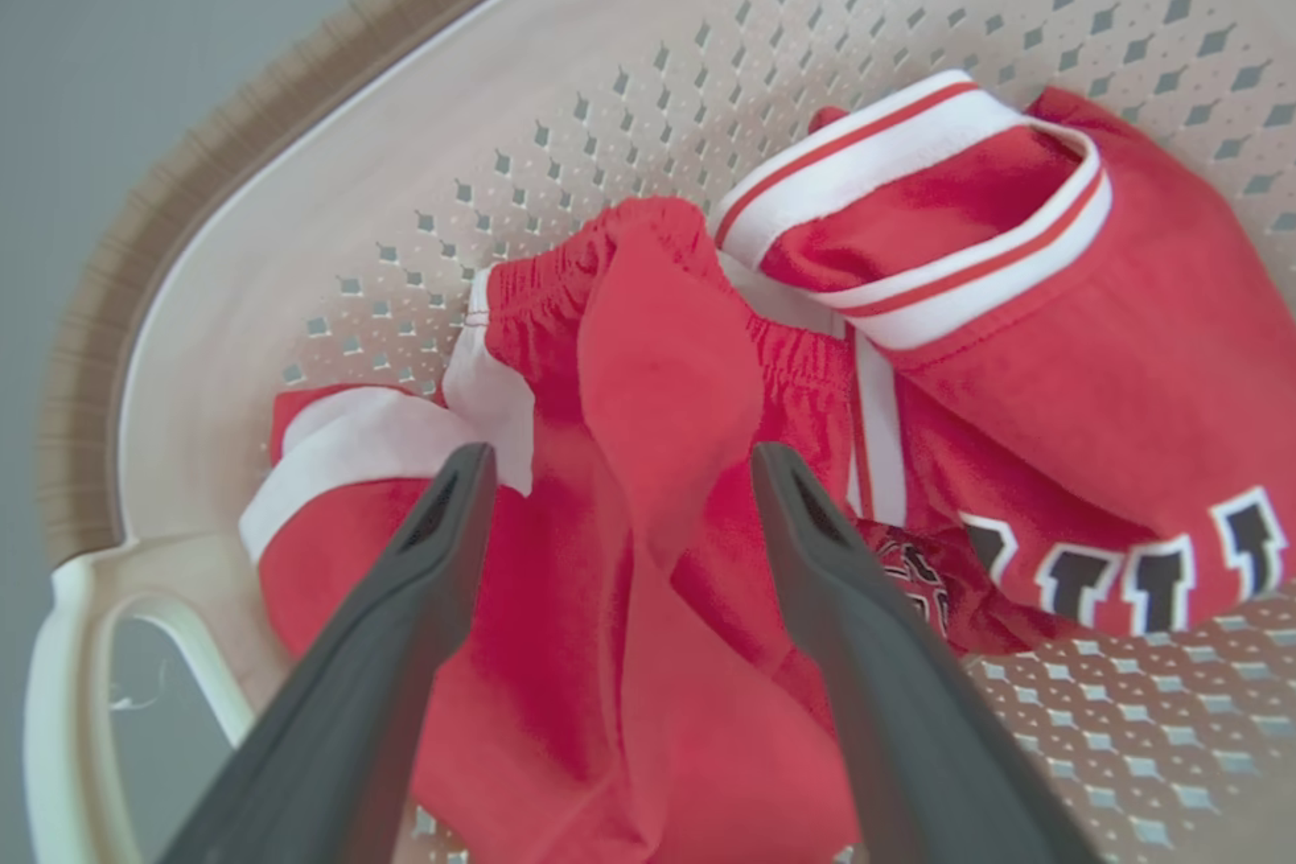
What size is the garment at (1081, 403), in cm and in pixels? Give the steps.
True size ≈ 14.1 cm
Opposite edges: (870, 107), (1227, 607)
Apparent size = sqrt((1227 - 870)^2 + (607 - 107)^2) = 614 px
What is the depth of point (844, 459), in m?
0.17
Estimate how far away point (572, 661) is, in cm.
12.6
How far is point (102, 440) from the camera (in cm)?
11.8
